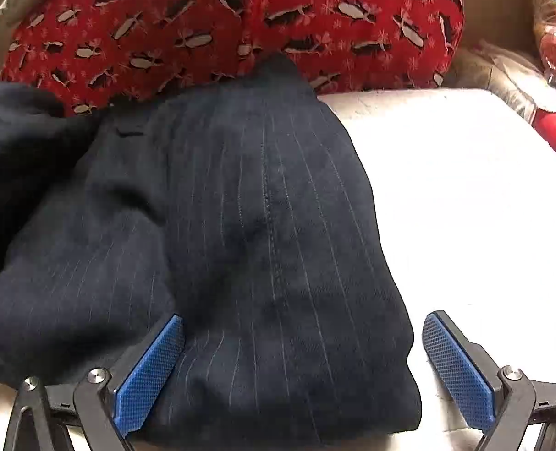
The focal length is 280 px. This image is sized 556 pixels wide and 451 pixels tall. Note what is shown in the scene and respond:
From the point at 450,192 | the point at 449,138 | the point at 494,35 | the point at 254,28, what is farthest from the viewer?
the point at 494,35

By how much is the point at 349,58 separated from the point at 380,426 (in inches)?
14.41

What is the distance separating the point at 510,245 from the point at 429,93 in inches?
7.98

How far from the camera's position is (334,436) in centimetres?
6.5

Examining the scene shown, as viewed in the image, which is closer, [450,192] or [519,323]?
[519,323]

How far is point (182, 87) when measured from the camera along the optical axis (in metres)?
0.338

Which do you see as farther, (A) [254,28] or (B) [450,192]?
(A) [254,28]

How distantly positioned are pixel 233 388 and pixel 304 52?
0.352 metres

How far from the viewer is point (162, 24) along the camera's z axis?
0.891 ft

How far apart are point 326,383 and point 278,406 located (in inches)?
0.63

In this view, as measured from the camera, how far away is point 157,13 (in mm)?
259

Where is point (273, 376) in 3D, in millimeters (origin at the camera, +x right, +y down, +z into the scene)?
(-2, 44, 74)

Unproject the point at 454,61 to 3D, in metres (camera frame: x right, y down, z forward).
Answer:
(0.354, -0.346, 0.423)

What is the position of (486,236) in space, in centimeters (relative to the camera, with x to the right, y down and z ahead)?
(10.7, 0.5, 11.6)

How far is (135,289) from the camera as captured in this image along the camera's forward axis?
0.103 meters

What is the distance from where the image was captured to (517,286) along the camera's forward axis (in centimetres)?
9.4

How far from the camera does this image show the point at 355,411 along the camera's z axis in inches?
2.57

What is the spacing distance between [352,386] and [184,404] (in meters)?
0.055

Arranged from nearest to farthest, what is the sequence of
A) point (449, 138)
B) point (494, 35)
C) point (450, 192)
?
point (450, 192)
point (449, 138)
point (494, 35)

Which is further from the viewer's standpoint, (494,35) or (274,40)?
(494,35)

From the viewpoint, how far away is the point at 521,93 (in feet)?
0.906

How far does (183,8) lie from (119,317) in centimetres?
35.0

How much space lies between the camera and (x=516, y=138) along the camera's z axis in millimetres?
171
